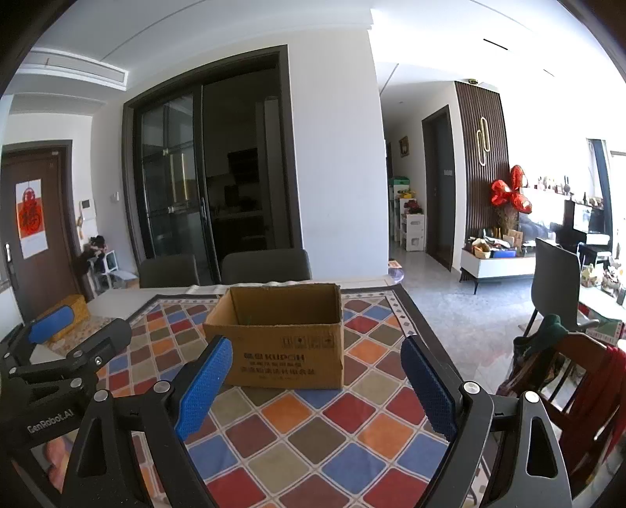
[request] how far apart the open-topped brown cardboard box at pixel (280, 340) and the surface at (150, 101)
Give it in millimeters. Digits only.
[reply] 2310
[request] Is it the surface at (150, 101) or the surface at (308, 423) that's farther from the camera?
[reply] surface at (150, 101)
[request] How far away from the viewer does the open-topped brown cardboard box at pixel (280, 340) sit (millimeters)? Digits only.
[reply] 356
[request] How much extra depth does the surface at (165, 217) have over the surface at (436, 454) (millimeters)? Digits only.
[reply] 1502
